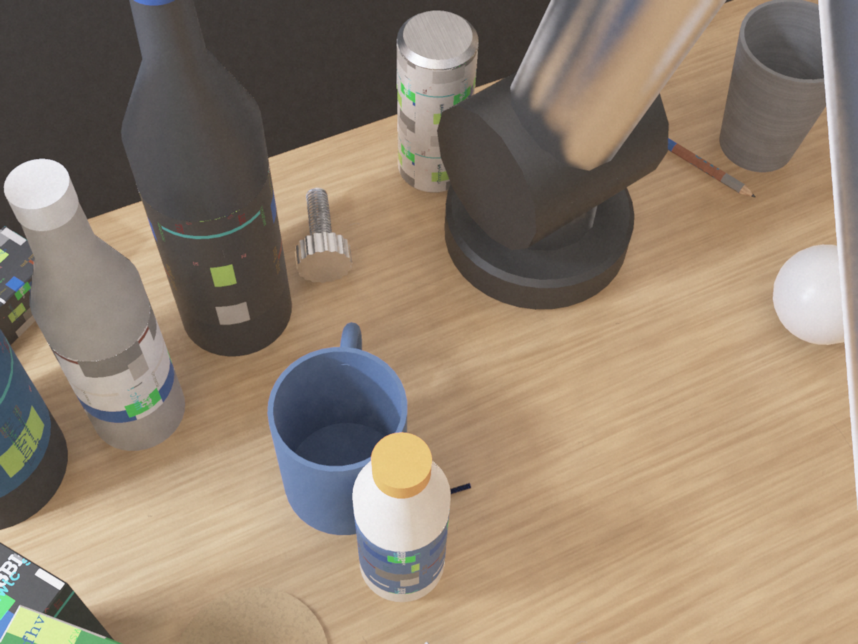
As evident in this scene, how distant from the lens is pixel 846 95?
11.68 inches

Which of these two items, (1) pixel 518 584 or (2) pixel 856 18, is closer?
(2) pixel 856 18

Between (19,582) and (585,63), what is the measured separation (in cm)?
37.2

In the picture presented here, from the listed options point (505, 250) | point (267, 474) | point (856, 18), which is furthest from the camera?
point (505, 250)

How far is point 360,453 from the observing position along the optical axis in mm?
691

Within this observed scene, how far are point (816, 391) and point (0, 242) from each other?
0.554 m

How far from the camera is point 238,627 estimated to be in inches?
24.85

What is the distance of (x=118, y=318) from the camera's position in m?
0.578

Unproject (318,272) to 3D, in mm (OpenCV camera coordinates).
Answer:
(-76, -34, 752)

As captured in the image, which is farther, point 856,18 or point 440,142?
point 440,142

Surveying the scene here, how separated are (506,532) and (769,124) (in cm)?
34.7

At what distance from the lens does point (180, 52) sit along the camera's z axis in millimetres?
528

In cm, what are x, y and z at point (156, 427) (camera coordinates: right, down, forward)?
(-17.0, 6.6, 67.9)

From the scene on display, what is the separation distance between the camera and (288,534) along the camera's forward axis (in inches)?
26.20

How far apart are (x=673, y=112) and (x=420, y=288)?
10.23 inches

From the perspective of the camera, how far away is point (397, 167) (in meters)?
0.819

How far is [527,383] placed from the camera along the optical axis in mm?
724
